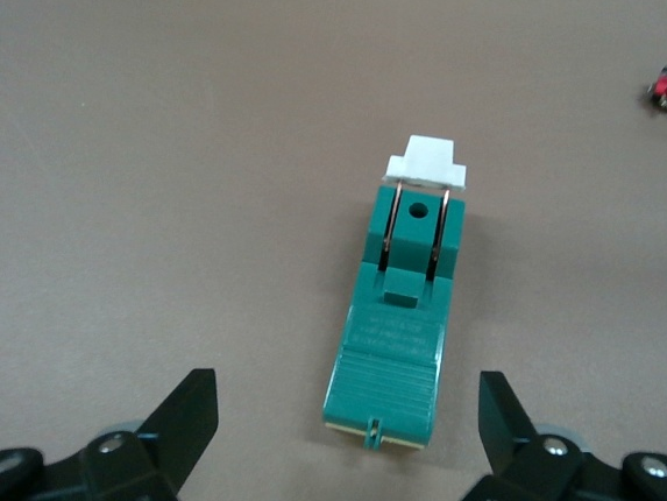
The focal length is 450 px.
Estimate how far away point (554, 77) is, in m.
0.33
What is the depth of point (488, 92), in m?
0.32
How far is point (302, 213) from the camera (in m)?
0.26
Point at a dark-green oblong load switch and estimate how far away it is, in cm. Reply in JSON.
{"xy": [381, 396], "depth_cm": 17.6}
